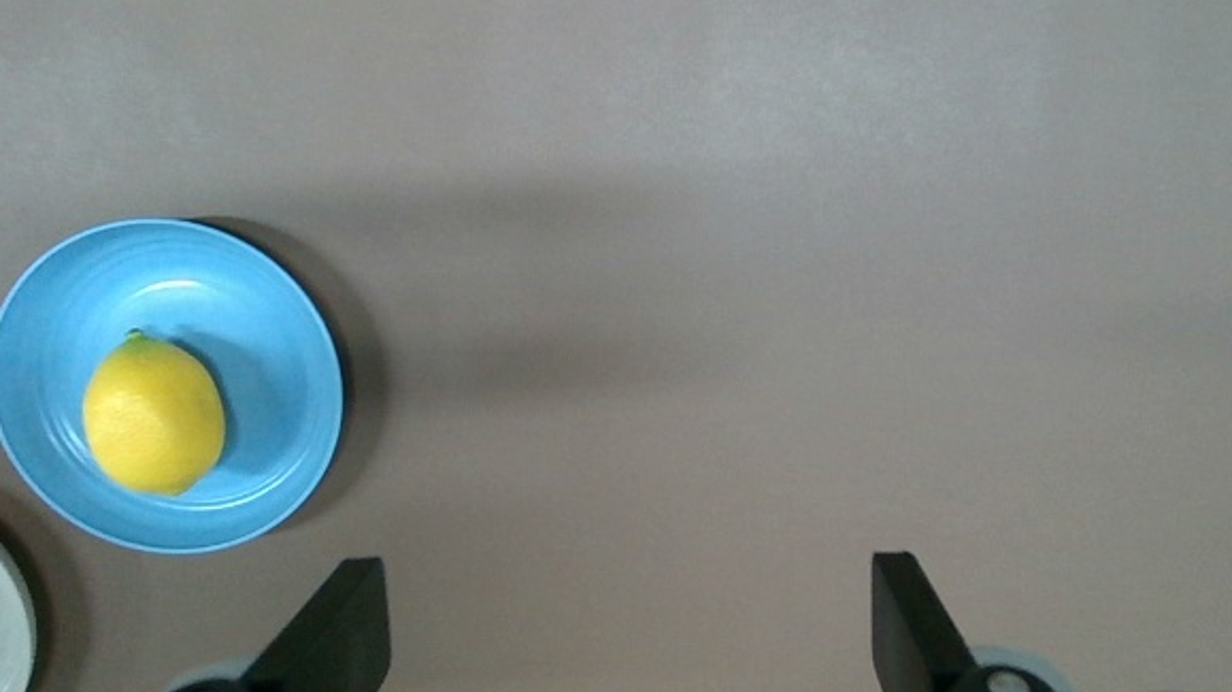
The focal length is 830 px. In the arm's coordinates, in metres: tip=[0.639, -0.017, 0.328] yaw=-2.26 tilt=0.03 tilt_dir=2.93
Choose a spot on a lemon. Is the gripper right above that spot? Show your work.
Lemon: at (154, 405)
Spot straight below the gripper: (655, 289)
Gap right in the picture: about -0.266 m
Gap up in the picture: about -0.048 m
Picture right, in the arm's axes = (cos(yaw), sin(yaw)) = (cos(-2.26), sin(-2.26)) = (-0.636, -0.772)
Picture up, in the arm's axes = (-sin(yaw), cos(yaw)) = (0.772, -0.636)
Move = gap right * picture right + gap up * picture up = -0.266 * (-0.636, -0.772) + (-0.048) * (0.772, -0.636) = (0.132, 0.236) m
Goal = tip + move = (0.639, -0.017) + (0.132, 0.236) = (0.771, 0.219) m
Distance to move = sqrt(0.132^2 + 0.236^2) = 0.270 m
Lined up (within 0.02 m)? 0.270 >= 0.02, so no
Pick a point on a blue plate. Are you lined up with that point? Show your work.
Blue plate: at (177, 282)
Spot straight below the gripper: (655, 289)
Gap right in the picture: about -0.277 m
Gap up in the picture: about 0.010 m
Picture right, in the arm's axes = (cos(yaw), sin(yaw)) = (cos(-2.26), sin(-2.26)) = (-0.636, -0.772)
Picture up, in the arm's axes = (-sin(yaw), cos(yaw)) = (0.772, -0.636)
Move = gap right * picture right + gap up * picture up = -0.277 * (-0.636, -0.772) + 0.010 * (0.772, -0.636) = (0.184, 0.207) m
Goal = tip + move = (0.639, -0.017) + (0.184, 0.207) = (0.823, 0.190) m
Distance to move = sqrt(0.184^2 + 0.207^2) = 0.277 m
Lined up (within 0.02 m)? 0.277 >= 0.02, so no
